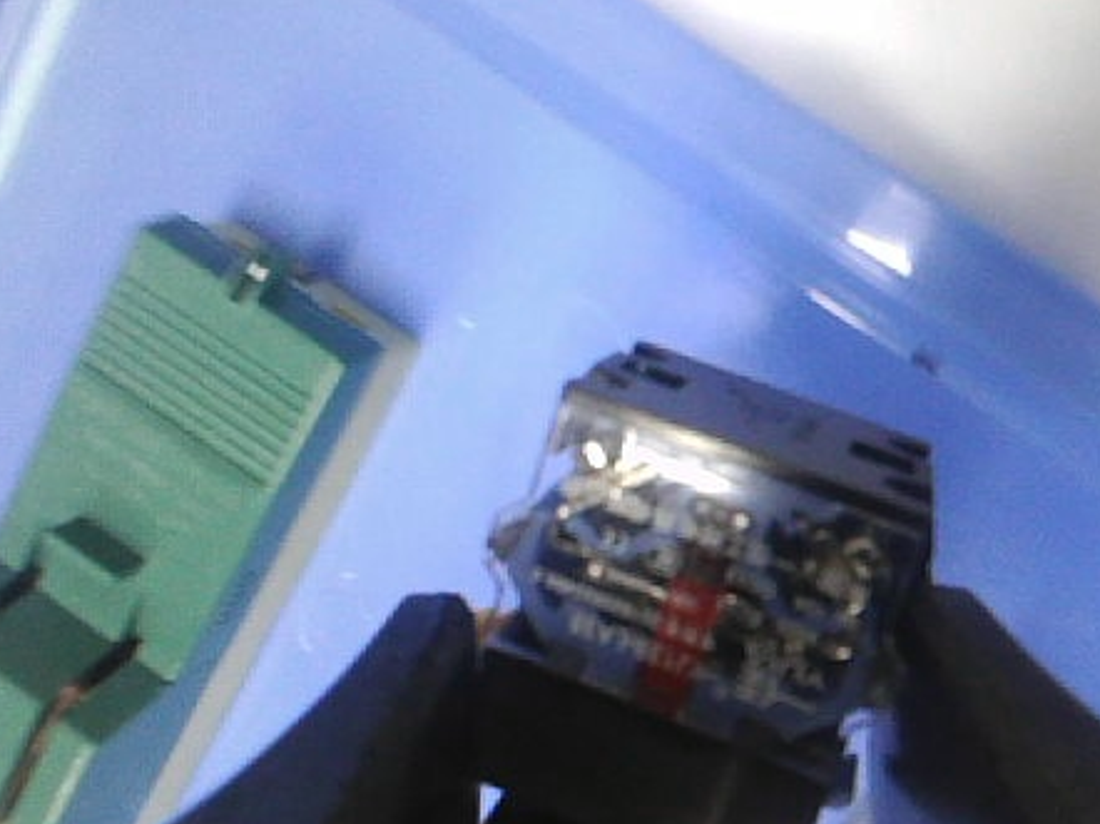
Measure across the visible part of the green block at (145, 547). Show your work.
Real size ~ 5.1 cm
Edge pixels: (20, 472), (269, 622)
Apparent size = sqrt((269 - 20)**2 + (622 - 472)**2) = 291 px
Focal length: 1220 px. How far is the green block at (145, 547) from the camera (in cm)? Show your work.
Distance = focal length * real size / apparent size = 1220 * 5.1 / 291 = 21.4 cm
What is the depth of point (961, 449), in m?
0.206
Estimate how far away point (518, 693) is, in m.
0.112
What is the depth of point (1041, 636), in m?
0.209
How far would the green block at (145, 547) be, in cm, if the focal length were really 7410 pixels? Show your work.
Distance = focal length * real size / apparent size = 7410 * 5.1 / 291 = 129.9 cm
